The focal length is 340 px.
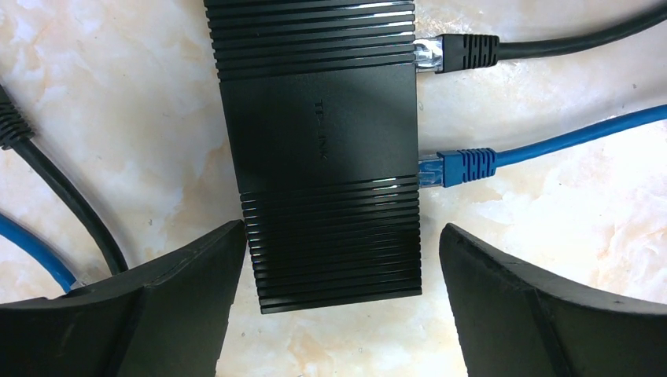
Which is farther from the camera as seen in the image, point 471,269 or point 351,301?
point 351,301

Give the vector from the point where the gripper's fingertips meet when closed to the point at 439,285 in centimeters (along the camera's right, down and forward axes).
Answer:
(5.0, 2.9, 1.9)

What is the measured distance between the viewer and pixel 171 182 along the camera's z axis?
0.145 meters

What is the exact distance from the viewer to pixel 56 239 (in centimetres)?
15.0

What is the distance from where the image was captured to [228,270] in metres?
0.130

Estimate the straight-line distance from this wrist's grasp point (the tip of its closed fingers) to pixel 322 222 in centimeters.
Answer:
2.6

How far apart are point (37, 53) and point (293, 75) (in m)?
0.102

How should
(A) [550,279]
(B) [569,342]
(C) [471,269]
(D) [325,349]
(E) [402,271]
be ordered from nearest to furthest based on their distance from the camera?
(B) [569,342]
(A) [550,279]
(C) [471,269]
(E) [402,271]
(D) [325,349]

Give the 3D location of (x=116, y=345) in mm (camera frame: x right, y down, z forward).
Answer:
(-45, 31, 67)

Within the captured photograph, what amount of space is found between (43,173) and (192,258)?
82mm

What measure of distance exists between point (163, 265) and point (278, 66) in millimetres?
70

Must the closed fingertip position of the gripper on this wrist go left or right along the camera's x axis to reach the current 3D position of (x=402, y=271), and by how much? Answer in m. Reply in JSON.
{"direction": "right", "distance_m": 0.025}

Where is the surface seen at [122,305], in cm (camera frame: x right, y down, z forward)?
(-4.5, 2.4, 6.9)

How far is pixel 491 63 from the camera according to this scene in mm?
126

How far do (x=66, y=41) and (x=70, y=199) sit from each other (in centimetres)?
6.1

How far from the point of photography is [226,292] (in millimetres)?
127

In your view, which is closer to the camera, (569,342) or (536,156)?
(569,342)

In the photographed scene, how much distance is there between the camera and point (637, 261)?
6.71 inches

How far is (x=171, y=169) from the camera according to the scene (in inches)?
5.65

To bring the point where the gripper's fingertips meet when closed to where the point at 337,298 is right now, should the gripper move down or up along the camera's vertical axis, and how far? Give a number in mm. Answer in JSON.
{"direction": "down", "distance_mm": 24}

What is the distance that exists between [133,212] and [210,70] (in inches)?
2.80

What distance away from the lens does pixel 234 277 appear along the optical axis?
5.39 inches

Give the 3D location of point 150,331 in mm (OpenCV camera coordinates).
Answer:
(-44, 33, 79)

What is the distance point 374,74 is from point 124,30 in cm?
9.6

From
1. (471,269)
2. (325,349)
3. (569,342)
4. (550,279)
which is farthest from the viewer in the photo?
(325,349)

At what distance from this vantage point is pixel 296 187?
0.121m

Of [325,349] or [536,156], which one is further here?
[325,349]
